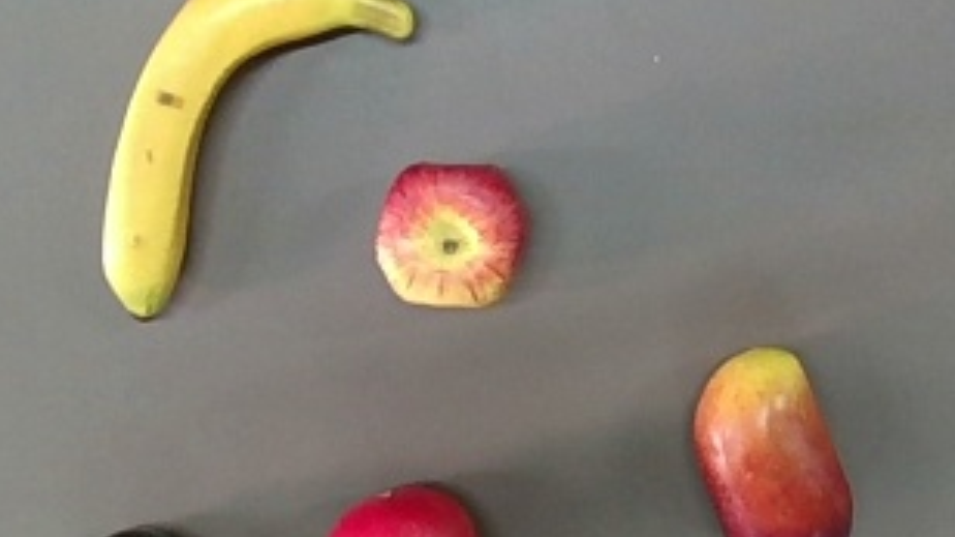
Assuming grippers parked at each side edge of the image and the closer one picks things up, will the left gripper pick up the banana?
yes
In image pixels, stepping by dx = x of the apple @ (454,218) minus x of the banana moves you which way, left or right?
right
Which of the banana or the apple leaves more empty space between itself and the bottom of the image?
the banana
